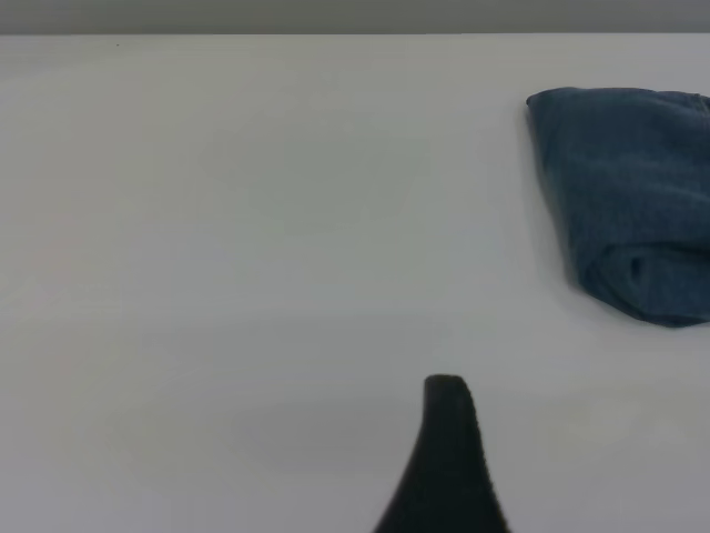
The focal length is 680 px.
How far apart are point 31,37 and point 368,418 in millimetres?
535

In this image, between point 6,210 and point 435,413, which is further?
point 6,210

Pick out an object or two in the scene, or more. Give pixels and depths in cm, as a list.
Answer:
- pants [632,200]: 55.7 cm

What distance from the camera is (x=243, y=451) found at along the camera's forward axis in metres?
0.461

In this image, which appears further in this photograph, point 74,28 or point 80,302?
point 74,28

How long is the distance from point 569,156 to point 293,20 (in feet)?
1.103

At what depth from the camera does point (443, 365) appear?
505mm

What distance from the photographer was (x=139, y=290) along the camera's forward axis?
528 millimetres

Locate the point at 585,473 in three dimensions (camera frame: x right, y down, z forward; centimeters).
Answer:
(15.1, 13.5, 46.6)

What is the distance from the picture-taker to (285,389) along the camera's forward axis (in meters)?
0.487

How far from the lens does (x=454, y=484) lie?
0.090m

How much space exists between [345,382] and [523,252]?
0.622ft

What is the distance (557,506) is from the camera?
45.3 centimetres

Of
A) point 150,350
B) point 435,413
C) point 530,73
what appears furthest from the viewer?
point 530,73

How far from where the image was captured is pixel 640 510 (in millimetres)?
454

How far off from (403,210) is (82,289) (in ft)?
0.869

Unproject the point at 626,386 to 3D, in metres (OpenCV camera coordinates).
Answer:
(0.194, 0.082, 0.503)

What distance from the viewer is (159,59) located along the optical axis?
0.685 m
